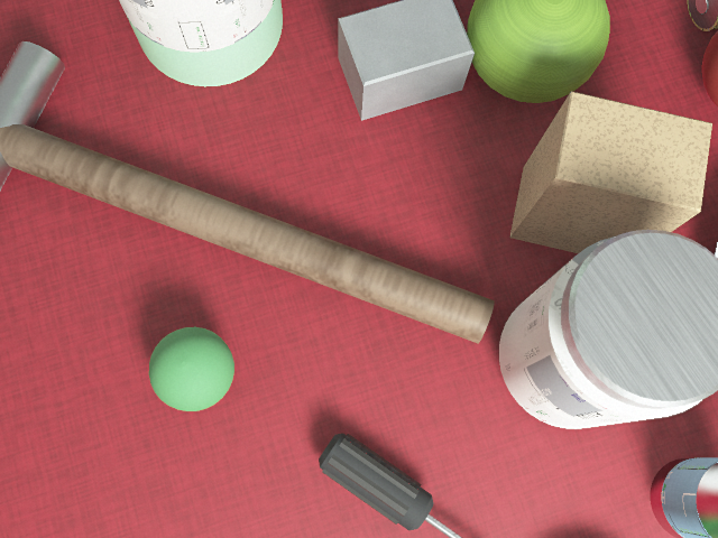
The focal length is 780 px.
**How much depth separates the jar at pixel (617, 333) from the box at pixel (610, 174)?**
5.0 centimeters

**Check whether the distance from the camera to the screwdriver at pixel (379, 483) exceeds 62 centimeters. Reply YES or NO.**
NO

**Compare the depth of the spot at (689, 121) and the block at pixel (403, 54); which is closer to the camera?**
the spot at (689, 121)

**what is distance of the spot at (674, 446) to the camera**
41.7 centimeters

**What's the camera's distance to the spot at (5, 177)?**
43.2 centimeters

